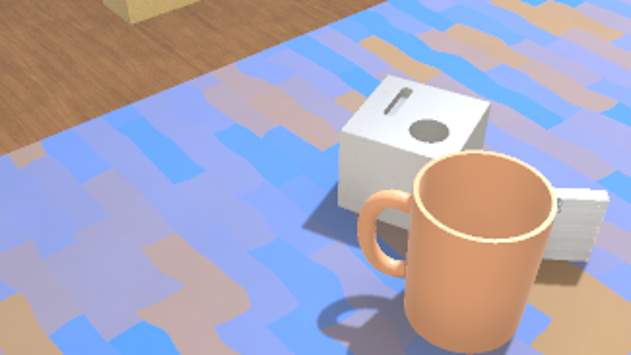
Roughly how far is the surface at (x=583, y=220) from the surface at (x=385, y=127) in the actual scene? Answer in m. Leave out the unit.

0.130

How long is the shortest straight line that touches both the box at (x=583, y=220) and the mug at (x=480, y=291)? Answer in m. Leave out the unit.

0.026

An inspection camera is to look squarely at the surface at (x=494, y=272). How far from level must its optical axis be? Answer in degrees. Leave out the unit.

1

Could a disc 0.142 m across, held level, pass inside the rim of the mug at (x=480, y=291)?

no

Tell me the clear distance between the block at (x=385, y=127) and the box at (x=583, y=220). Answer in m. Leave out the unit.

0.050

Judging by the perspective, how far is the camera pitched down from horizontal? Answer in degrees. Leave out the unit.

39

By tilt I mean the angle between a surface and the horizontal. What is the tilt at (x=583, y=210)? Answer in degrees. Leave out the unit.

90

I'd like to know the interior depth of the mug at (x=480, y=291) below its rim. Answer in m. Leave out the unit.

0.079

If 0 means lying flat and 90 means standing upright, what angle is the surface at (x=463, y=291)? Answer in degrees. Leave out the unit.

88

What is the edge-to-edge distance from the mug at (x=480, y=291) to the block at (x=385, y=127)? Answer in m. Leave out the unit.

0.021

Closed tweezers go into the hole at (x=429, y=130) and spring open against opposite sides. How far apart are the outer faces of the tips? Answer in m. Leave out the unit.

0.025

